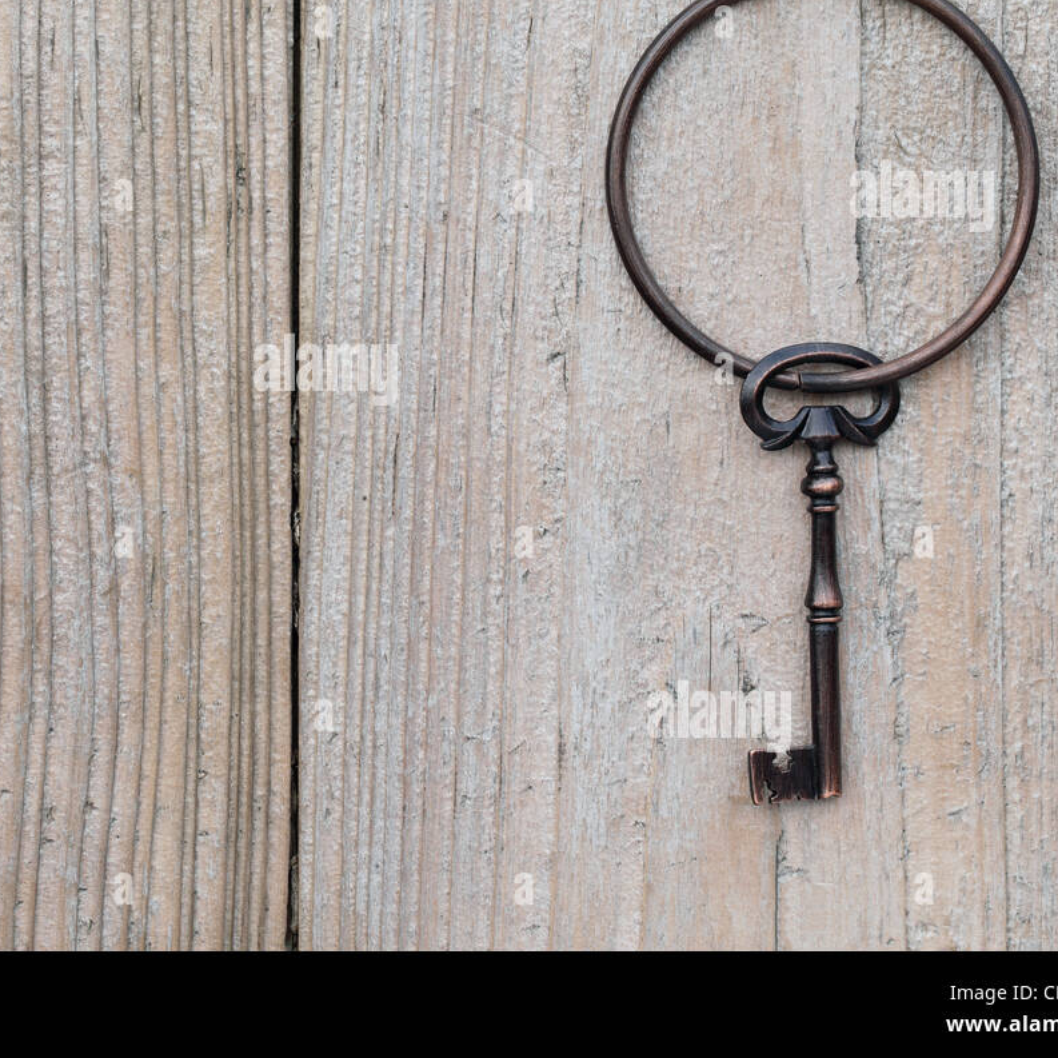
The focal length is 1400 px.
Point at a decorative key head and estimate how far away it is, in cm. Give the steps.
Position in the image: (813, 414)
Opposite edges: (742, 395), (897, 406)
Apparent size = sqrt((897 - 742)^2 + (406 - 395)^2) = 155 px
True size ≈ 2.8 cm
Distance = focal length * true size / apparent size = 1400 * 2.8 / 155 = 25.3 cm
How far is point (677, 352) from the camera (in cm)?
25.8
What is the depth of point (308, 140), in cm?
25.8
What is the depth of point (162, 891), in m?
0.255
